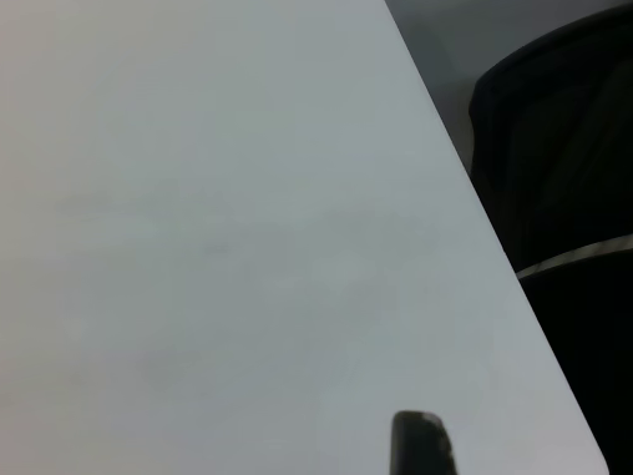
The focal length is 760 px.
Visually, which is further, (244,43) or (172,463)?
(244,43)

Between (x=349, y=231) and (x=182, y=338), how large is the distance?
14.9 centimetres

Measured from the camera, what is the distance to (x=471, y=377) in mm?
513

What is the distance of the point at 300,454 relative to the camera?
471 millimetres

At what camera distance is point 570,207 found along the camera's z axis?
0.760m

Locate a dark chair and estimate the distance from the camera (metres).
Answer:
(594, 176), 0.747 metres

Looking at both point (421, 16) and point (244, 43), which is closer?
point (244, 43)

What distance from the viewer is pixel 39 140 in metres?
0.581

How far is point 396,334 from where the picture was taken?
1.717 ft

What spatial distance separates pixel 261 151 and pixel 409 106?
13.5 centimetres

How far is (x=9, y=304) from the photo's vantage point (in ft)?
1.652

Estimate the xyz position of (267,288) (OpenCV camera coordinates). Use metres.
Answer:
(-0.035, 0.036, 0.532)

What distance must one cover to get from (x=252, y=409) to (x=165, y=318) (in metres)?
0.088

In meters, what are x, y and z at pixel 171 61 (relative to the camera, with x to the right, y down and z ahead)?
(-0.122, -0.148, 0.641)

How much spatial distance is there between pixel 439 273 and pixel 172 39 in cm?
30.7

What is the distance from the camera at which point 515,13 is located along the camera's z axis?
3.421 ft

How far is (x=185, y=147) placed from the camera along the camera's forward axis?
0.593 meters

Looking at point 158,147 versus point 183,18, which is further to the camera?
point 183,18
